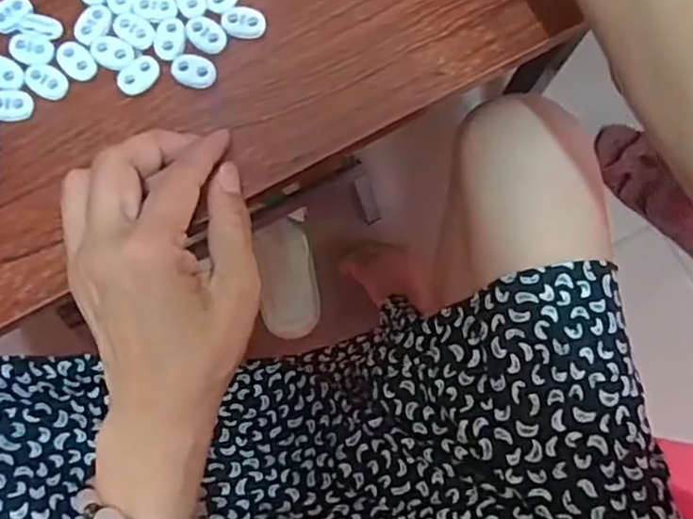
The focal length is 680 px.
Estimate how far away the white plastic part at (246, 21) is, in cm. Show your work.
Edge pixels: (220, 22), (266, 22)
Physical size ≈ 2.4 cm
Size in the image = 266 − 220 = 46 px
Depth = focal length × physical size / size in the image = 680 × 2.4 / 46 = 35.5 cm
